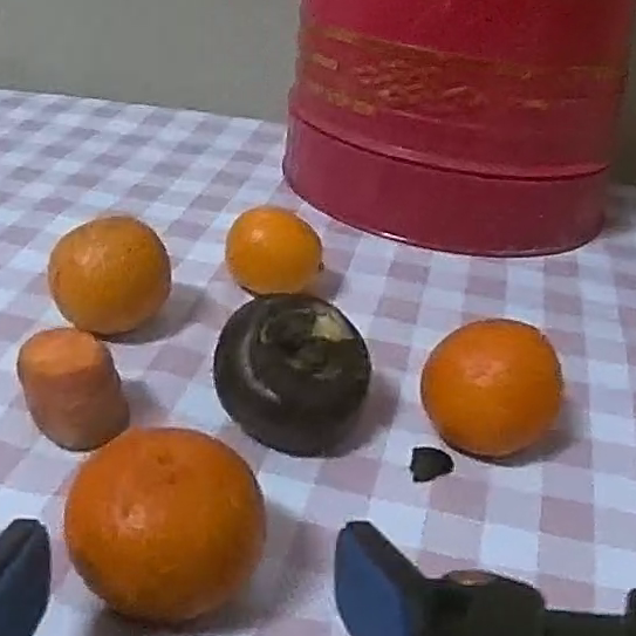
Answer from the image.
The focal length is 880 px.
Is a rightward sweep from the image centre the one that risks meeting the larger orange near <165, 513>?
no

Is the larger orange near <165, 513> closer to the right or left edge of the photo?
left

